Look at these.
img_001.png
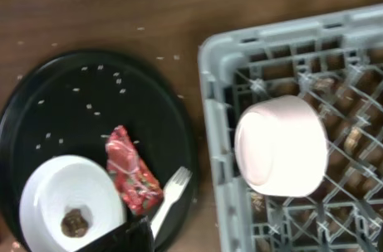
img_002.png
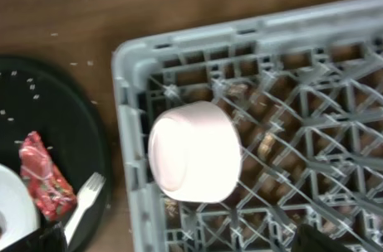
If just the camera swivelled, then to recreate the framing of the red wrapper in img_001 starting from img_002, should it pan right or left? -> left
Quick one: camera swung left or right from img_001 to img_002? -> right
